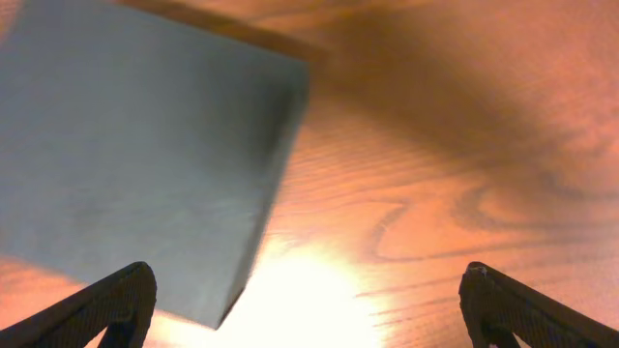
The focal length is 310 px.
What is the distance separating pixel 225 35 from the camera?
0.961 ft

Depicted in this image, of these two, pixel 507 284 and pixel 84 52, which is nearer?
pixel 507 284

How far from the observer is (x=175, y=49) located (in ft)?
0.96

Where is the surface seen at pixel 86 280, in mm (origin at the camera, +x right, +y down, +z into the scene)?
(-197, 97, 278)

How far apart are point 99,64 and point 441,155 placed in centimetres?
32.9

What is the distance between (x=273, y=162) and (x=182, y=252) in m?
0.11

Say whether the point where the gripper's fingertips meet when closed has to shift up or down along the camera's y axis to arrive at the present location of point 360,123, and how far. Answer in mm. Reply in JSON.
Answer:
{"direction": "up", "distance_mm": 80}

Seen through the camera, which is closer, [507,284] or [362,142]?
[507,284]

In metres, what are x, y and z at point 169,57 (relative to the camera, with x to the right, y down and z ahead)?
(-0.128, -0.107, 0.291)

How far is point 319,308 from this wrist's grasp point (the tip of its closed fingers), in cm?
20.1

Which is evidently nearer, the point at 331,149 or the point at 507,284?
the point at 507,284

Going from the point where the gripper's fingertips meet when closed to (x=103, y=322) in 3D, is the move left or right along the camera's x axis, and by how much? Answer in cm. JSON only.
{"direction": "left", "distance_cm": 4.7}

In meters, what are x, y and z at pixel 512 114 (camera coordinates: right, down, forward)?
(0.190, -0.053, 0.287)

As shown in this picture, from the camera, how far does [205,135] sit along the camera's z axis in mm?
286

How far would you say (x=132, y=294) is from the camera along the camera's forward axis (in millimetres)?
84

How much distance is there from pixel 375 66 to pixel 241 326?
26.4cm

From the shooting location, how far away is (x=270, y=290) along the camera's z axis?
10.92 inches

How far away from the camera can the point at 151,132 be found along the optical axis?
287mm

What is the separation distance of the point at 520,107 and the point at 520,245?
0.12 meters

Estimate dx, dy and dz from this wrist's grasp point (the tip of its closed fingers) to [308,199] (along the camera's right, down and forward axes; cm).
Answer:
(0.2, -1.0, 18.8)

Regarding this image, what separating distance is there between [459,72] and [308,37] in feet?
0.48

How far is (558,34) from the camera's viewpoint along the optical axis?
293 mm

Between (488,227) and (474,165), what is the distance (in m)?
0.06

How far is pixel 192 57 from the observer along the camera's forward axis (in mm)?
291

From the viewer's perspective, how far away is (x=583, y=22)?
0.962 ft
